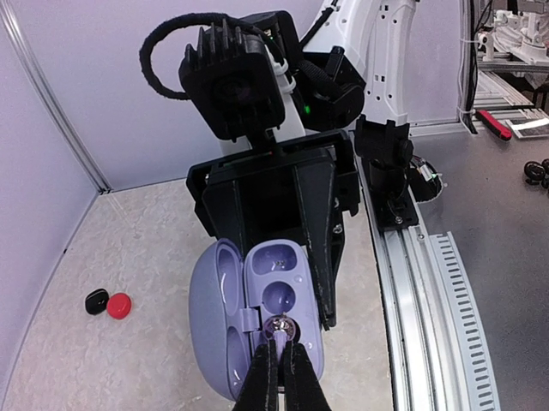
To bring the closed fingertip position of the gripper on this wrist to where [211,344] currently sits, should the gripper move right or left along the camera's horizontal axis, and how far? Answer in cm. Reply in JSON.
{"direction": "left", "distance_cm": 2.4}

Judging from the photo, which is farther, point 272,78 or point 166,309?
point 166,309

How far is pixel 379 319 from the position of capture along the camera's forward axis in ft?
1.198

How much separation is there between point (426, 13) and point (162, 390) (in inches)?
32.00

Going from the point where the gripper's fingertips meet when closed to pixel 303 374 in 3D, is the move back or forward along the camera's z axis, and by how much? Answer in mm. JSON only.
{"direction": "back", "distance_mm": 22}

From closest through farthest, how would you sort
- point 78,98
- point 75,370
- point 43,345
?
point 75,370 → point 43,345 → point 78,98

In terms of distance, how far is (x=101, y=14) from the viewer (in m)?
0.500

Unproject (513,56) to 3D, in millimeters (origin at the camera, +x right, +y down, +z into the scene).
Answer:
(928, -587, 822)

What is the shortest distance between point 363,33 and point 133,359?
0.533 m

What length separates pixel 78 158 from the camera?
75.2cm

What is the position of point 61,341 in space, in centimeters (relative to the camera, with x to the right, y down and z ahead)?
(-41.2, 26.0, 44.0)

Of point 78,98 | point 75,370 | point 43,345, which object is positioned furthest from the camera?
point 78,98

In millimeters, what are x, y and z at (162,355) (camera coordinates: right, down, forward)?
(-169, 224, 394)

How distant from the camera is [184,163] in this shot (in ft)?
2.579

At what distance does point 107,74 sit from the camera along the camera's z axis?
60.4 cm

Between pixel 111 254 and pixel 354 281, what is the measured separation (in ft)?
1.624

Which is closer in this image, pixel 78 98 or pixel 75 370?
pixel 75 370

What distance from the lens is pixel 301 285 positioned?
0.113m

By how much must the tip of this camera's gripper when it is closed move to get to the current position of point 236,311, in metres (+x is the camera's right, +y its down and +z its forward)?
(-0.016, -0.011, 0.014)

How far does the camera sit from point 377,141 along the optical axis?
16.66 inches

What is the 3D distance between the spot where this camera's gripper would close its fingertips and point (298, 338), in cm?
1.2

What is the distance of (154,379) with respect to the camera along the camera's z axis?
36.7cm

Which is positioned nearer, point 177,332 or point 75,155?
point 177,332

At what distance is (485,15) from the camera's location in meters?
0.425

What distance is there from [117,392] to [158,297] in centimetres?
17.9

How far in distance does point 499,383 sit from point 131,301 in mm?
576

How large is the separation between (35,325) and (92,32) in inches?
26.36
